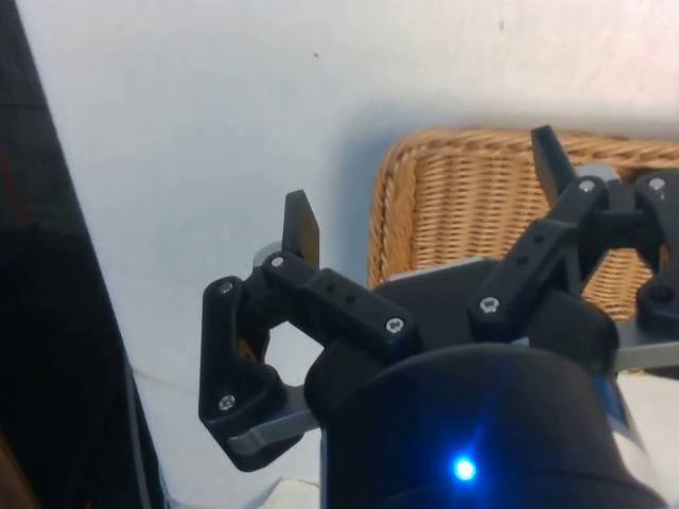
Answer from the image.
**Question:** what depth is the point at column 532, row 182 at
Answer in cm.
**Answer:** Roughly 44.3 cm.

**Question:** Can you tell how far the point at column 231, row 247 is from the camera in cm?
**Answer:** Roughly 51.4 cm.

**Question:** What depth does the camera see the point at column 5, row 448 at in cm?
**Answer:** Roughly 79.1 cm.

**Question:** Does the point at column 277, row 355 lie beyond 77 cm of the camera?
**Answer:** No.

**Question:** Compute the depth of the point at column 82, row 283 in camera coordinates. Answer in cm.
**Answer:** Roughly 140.2 cm.

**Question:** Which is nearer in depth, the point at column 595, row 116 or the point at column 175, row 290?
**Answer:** The point at column 595, row 116.

